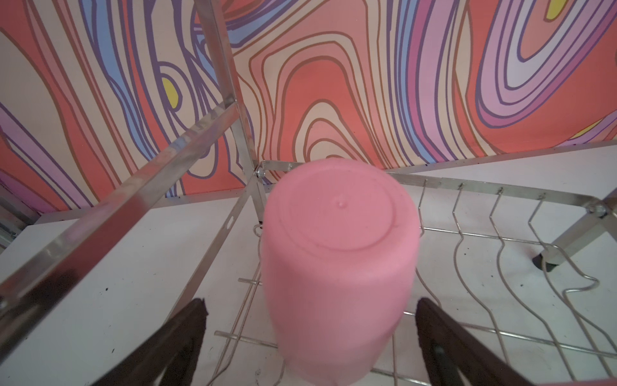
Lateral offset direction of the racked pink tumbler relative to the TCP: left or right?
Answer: To center on the racked pink tumbler, the arm must translate right.
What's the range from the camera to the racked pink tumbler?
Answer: Seen from the camera, the racked pink tumbler lies at a depth of 7 cm.
